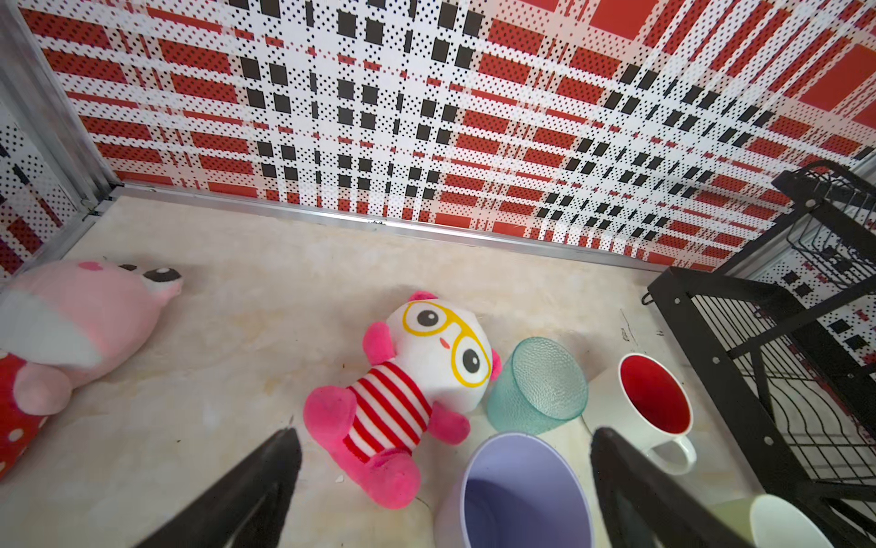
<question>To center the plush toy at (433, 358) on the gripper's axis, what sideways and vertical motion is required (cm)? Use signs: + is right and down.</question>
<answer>[-0.8, +11.2]</answer>
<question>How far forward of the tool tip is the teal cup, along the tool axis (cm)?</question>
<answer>13.9</answer>
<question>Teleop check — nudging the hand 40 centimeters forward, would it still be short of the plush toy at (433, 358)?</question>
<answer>No</answer>
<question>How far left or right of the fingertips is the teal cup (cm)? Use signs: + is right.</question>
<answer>+8.7</answer>
